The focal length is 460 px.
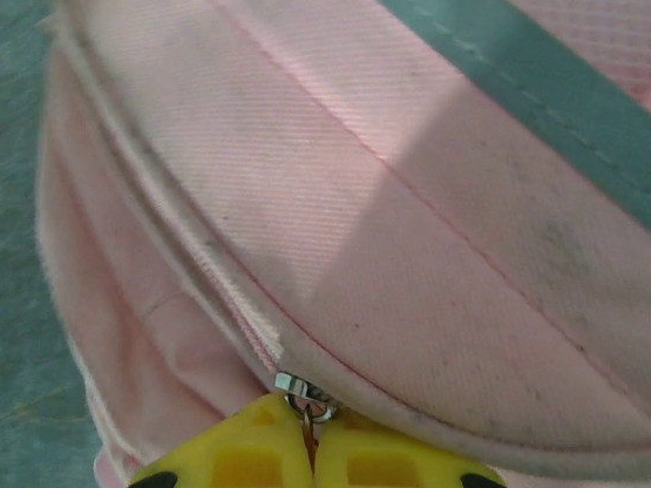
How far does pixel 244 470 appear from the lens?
2.80 inches

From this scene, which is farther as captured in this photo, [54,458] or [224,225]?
[54,458]

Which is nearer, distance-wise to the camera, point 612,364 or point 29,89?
point 612,364

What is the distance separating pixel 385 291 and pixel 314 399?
25 mm

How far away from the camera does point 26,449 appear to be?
226mm

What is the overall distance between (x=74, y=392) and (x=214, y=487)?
0.199 metres

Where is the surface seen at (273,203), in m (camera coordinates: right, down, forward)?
(-0.012, -0.009, 0.103)

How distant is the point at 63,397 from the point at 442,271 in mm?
216

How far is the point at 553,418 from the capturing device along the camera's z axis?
3.26 inches

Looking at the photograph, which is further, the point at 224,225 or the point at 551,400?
the point at 224,225

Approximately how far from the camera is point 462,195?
0.100 m

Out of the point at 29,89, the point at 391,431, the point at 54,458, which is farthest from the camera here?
the point at 29,89

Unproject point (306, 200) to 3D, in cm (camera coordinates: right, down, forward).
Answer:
(-0.4, -1.0, 10.2)

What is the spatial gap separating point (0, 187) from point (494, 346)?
1.020 feet

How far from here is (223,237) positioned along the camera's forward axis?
104 mm

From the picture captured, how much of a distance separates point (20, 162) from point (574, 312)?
12.30 inches

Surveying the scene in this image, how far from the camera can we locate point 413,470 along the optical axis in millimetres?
68

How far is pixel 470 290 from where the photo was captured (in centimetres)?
9.3

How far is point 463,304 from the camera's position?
0.092m

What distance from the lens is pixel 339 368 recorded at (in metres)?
0.088

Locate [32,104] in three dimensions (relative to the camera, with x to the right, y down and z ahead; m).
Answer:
(-0.188, -0.089, 0.289)

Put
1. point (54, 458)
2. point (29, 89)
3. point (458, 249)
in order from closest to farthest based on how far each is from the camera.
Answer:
point (458, 249) → point (54, 458) → point (29, 89)

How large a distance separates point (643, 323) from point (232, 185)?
89 mm
